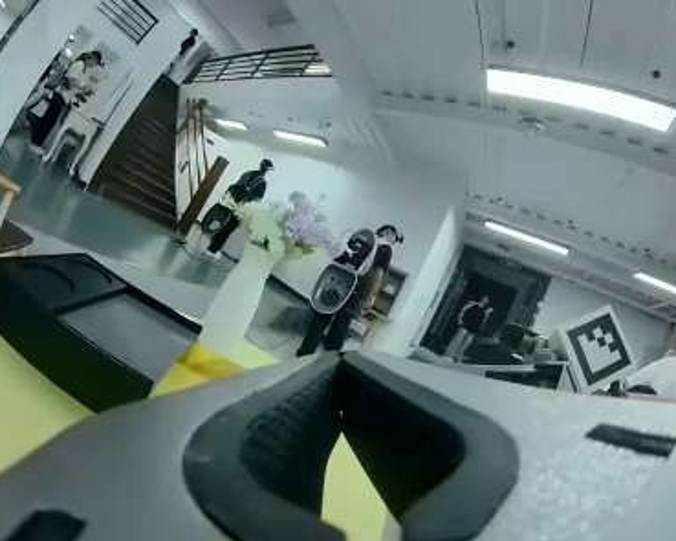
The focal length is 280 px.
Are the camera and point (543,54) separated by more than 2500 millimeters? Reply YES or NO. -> NO
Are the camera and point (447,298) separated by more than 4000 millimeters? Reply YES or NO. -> YES
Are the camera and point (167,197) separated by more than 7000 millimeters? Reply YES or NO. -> NO
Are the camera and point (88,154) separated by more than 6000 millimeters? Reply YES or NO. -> NO
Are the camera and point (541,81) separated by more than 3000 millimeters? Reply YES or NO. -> NO
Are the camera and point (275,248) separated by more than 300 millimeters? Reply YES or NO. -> YES
